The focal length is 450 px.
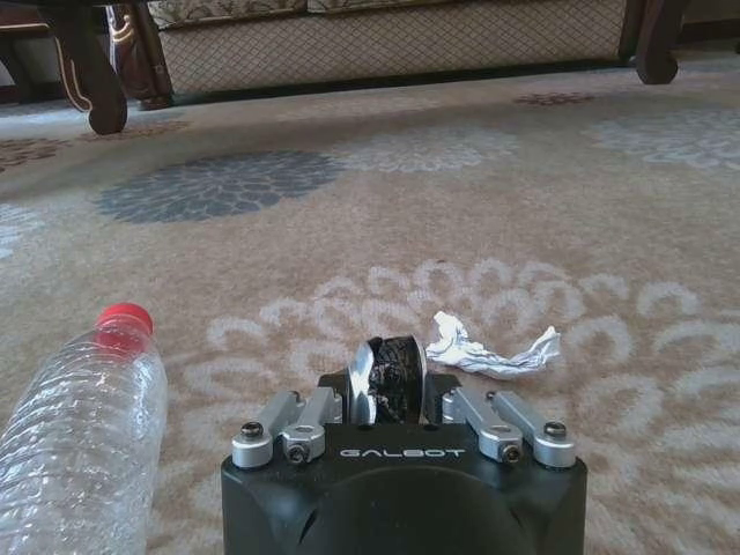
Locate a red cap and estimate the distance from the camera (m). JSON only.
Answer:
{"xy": [124, 318], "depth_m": 0.272}

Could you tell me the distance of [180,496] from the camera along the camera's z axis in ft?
0.679

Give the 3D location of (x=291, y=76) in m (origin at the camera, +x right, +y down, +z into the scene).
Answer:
(-0.260, -0.734, 1.625)

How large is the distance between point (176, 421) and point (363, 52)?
159.8cm

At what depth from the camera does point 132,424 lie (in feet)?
0.648

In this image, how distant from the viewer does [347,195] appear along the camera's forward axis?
578 mm

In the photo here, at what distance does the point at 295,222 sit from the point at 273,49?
131.7 centimetres

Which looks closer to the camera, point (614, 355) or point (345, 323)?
point (614, 355)

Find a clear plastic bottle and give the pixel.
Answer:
(75,435)

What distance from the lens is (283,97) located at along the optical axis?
1658 millimetres

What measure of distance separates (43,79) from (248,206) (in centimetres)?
258.4

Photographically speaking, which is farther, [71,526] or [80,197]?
[80,197]

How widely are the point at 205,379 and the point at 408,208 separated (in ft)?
1.029

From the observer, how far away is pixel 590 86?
4.179 feet

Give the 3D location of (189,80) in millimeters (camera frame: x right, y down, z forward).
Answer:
(-632, -723, 1624)

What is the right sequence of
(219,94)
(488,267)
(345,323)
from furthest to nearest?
(219,94) > (488,267) > (345,323)

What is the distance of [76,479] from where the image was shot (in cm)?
16.1

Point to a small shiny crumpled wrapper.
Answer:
(389, 370)

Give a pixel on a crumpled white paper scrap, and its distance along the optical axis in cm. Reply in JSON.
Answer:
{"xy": [494, 364], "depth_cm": 25.3}

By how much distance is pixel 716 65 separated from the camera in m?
1.462

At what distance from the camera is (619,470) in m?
0.200
